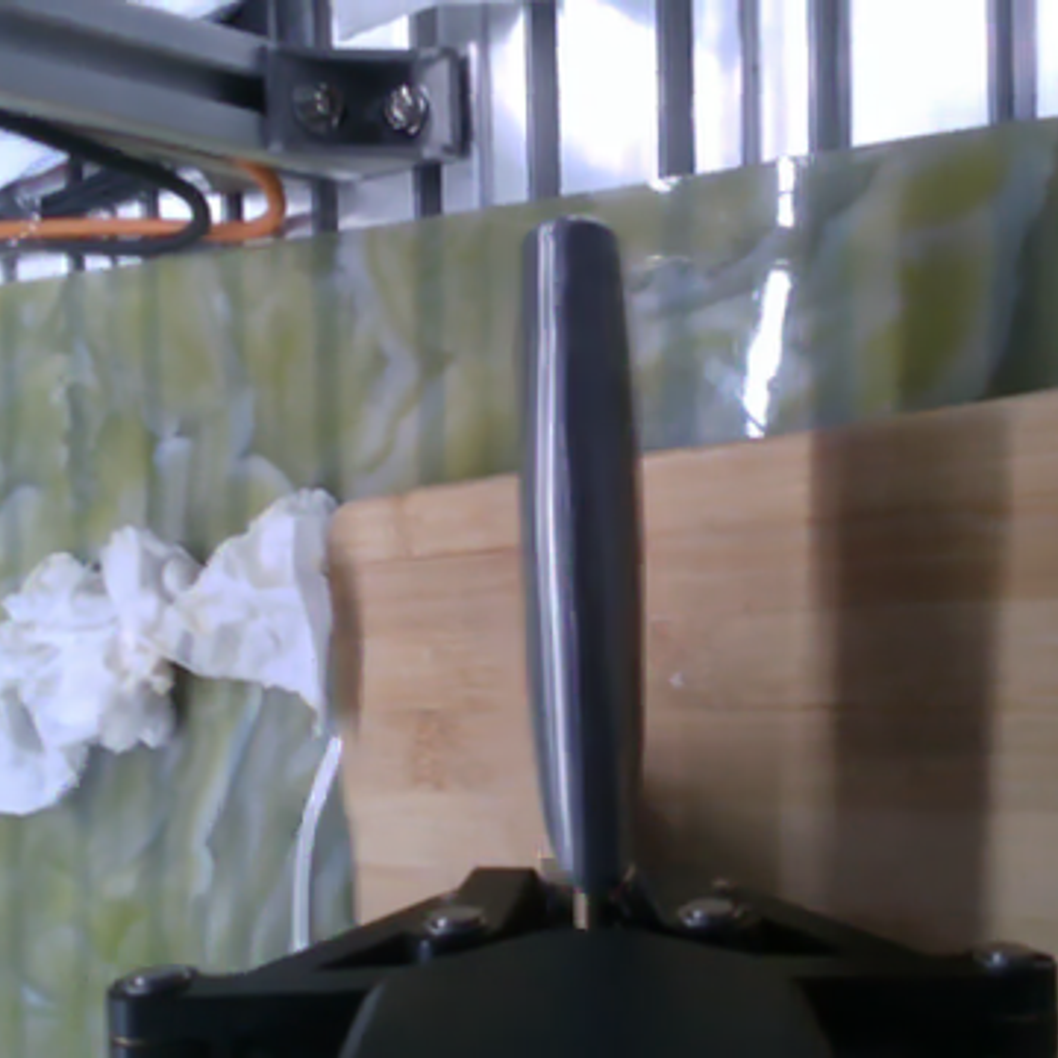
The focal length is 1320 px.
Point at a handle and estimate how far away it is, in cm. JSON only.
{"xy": [580, 504], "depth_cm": 15.2}
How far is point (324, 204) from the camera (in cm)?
38.1
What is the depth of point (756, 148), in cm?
30.1
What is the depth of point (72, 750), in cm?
44.0
